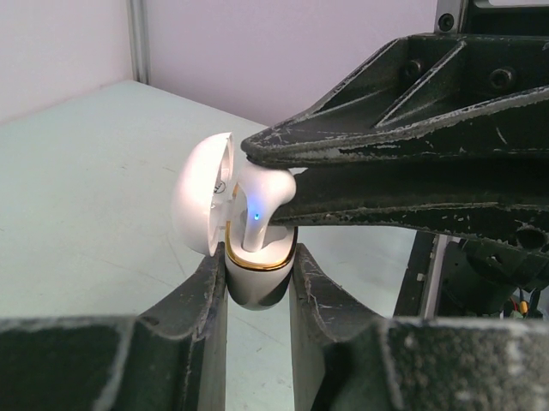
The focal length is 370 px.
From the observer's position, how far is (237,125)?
0.747 metres

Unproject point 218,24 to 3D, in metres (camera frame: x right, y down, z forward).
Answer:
(-0.113, -0.363, 0.735)

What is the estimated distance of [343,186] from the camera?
111 mm

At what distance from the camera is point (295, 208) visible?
10.8cm

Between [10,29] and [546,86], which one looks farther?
[10,29]

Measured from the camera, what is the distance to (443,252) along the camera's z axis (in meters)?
0.527

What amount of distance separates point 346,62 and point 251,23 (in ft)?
0.660

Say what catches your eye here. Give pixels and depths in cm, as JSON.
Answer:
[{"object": "lid", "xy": [199, 195], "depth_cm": 10.5}, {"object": "charging case", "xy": [260, 290], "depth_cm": 11.5}]

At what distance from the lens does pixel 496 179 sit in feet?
0.345

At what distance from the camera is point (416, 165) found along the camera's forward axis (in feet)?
0.371

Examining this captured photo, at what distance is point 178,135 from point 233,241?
61.1cm

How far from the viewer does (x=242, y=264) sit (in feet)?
0.356

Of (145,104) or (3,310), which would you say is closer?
(3,310)

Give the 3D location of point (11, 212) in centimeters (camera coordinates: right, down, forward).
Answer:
(-34.3, 0.9, 47.2)

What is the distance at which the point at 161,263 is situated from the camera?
1.447 feet

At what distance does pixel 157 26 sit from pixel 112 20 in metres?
0.090

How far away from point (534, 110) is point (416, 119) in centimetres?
3.0

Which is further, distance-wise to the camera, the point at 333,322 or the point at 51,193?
the point at 51,193
